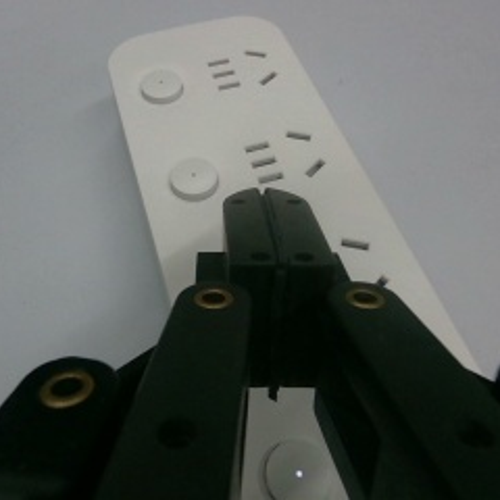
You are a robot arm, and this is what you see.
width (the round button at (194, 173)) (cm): 1.5
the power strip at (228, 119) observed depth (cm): 15.1
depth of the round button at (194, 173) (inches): 5.5
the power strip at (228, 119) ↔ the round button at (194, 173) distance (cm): 2.6
